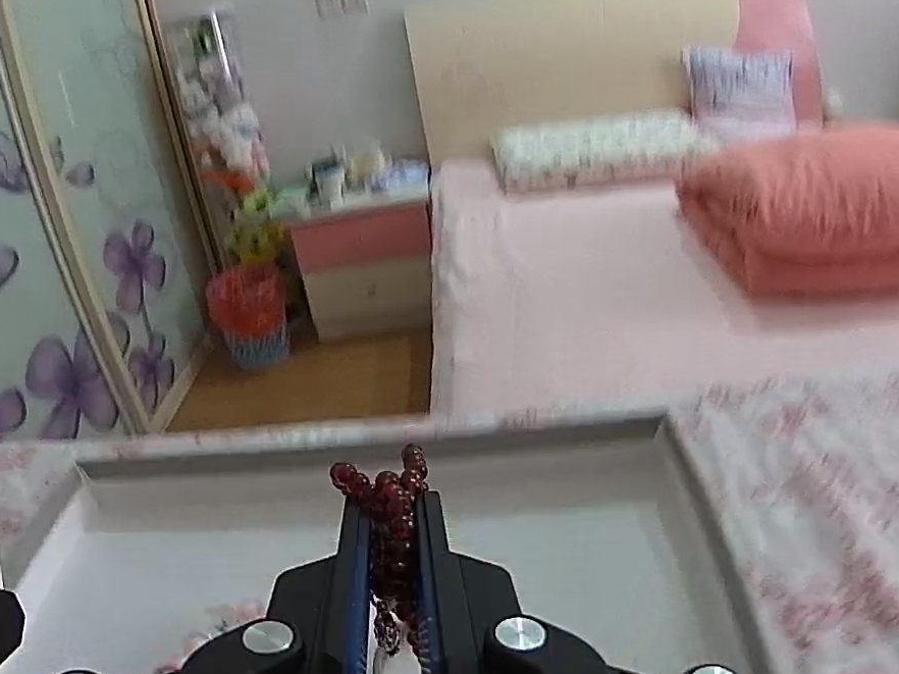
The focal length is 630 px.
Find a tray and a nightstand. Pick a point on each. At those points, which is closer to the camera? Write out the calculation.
Tray: at (158, 556), depth ≈ 30.4 cm
Nightstand: at (362, 252), depth ≈ 197.6 cm
Comparison: 30.4 < 197.6
Answer: tray
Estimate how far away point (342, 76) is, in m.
2.048
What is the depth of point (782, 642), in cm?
19.1
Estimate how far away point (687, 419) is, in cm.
32.2
